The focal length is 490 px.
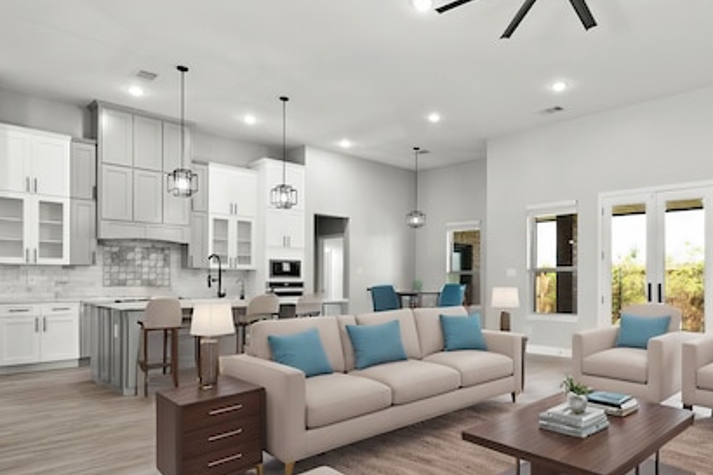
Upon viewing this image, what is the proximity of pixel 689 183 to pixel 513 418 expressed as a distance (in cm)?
461

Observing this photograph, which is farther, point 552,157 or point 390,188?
point 390,188

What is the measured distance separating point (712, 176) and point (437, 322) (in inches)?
151

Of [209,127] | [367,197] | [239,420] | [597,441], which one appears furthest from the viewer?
[367,197]

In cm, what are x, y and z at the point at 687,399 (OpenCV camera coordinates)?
(268, 131, 351)

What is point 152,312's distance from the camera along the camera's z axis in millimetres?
4958

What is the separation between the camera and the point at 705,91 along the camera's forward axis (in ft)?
17.7

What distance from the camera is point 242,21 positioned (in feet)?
15.7

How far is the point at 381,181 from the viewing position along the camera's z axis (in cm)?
991

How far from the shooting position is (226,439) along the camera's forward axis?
108 inches

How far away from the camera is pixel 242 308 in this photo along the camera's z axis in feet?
19.7

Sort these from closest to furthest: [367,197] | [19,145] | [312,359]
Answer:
[312,359]
[19,145]
[367,197]

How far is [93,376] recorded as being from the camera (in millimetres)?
5836

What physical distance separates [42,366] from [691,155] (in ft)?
27.1

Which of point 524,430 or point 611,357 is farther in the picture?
point 611,357

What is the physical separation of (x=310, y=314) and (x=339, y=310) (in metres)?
2.44

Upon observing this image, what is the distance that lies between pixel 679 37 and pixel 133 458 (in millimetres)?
5629

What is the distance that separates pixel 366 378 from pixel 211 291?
5.42 meters

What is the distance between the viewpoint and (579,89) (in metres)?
5.71

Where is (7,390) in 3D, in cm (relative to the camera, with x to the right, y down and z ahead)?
(-340, 156, 540)

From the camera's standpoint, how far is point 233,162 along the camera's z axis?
875cm

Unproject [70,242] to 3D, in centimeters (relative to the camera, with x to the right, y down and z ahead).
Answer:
(-357, 11, 697)

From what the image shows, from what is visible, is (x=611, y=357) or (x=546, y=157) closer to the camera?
(x=611, y=357)
